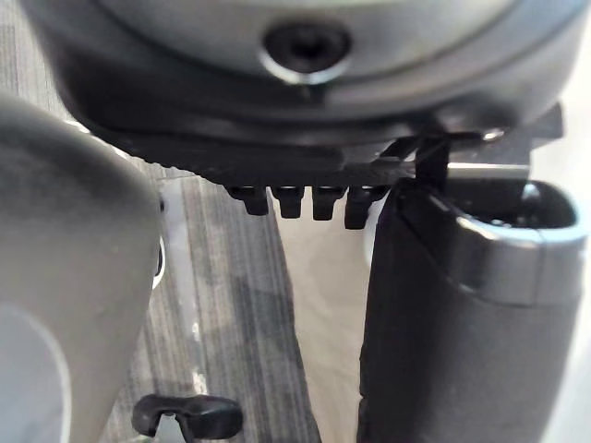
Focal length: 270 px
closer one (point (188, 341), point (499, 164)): Point (499, 164).
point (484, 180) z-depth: 52 millimetres.
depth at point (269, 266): 597 millimetres.
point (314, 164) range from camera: 68 millimetres.
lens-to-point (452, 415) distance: 53 millimetres.
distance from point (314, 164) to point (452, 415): 61 millimetres.
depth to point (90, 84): 46 millimetres.
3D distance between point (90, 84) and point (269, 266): 561 millimetres.
